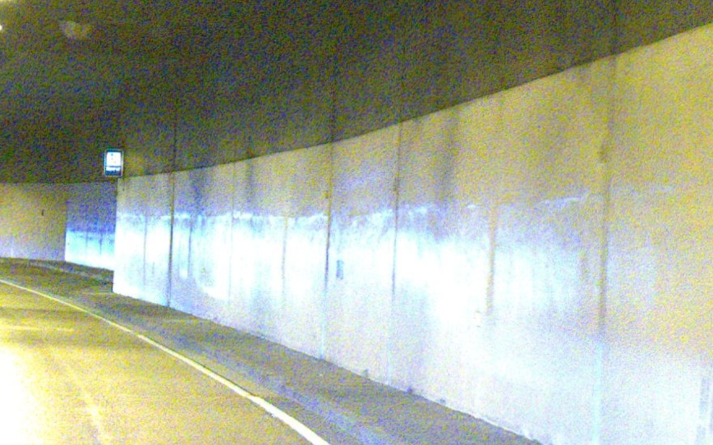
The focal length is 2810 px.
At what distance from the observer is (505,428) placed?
20556 mm

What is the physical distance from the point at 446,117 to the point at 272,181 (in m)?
15.5

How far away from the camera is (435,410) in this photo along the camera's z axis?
22512mm

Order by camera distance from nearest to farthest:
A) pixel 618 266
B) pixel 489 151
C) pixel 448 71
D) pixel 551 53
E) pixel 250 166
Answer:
1. pixel 618 266
2. pixel 551 53
3. pixel 489 151
4. pixel 448 71
5. pixel 250 166

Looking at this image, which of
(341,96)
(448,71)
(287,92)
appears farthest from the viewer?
(287,92)

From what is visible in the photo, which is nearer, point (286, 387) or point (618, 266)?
point (618, 266)

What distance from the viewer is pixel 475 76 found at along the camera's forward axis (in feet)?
82.1

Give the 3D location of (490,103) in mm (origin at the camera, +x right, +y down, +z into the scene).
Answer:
(1142, -1001, 24078)

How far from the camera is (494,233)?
78.1 ft

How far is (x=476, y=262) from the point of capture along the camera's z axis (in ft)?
80.8

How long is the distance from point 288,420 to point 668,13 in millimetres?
6828

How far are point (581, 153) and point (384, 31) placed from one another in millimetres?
12145

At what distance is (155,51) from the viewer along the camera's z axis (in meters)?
55.3

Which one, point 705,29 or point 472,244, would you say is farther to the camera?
point 472,244

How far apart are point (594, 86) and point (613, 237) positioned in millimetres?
1291

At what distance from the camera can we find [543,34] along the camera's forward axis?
71.0 ft

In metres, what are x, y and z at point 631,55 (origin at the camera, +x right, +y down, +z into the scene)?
(1.76, -1.07, 18.24)

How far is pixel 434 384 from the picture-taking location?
25928mm

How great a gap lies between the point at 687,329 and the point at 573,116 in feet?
13.6

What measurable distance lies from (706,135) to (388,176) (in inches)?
603

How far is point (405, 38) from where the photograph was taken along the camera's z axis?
30.0 m

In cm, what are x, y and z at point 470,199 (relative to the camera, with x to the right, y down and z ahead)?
(102, -20, 2527)

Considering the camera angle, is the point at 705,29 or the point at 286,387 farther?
the point at 286,387
